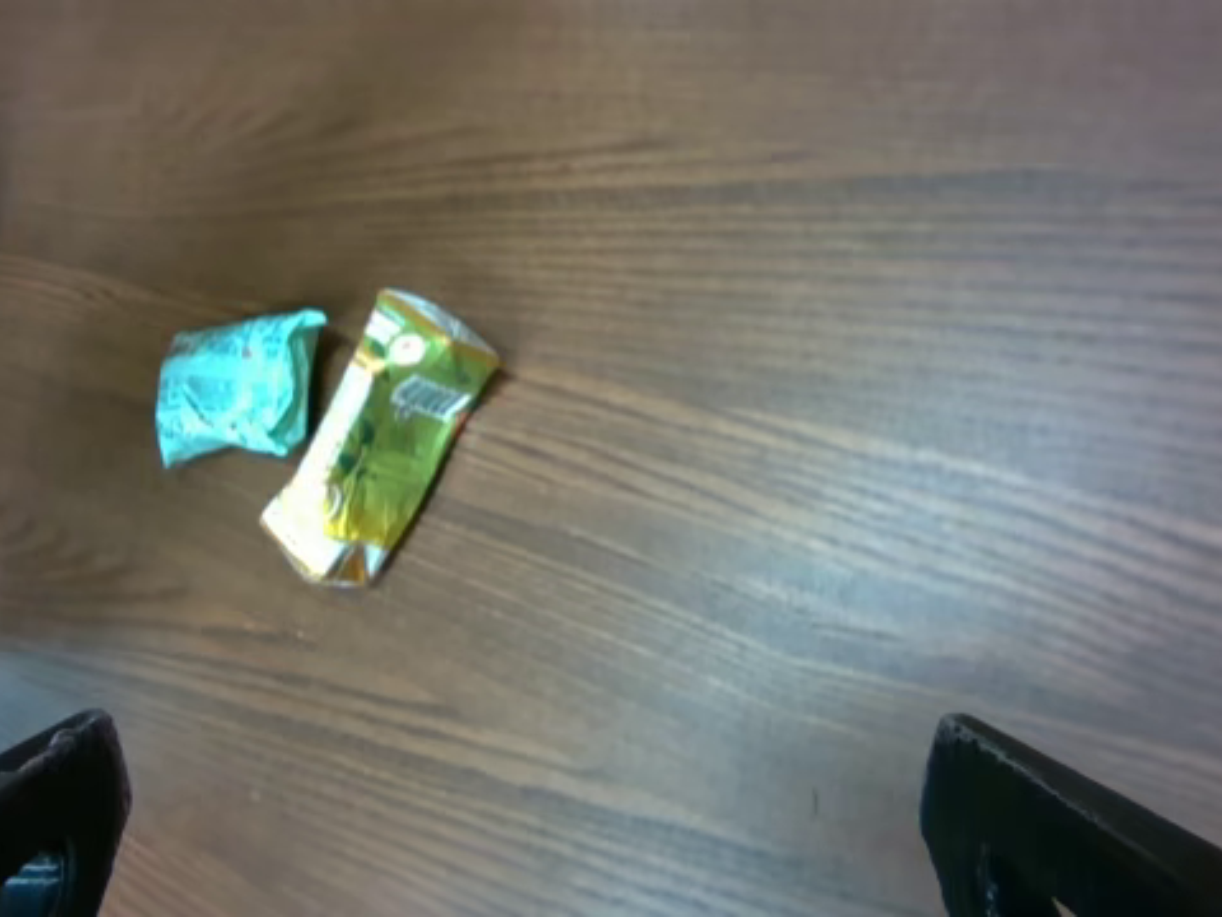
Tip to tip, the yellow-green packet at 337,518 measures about thirteen centimetres.
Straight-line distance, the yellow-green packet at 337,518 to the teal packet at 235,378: eleven centimetres.
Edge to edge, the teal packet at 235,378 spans six centimetres.
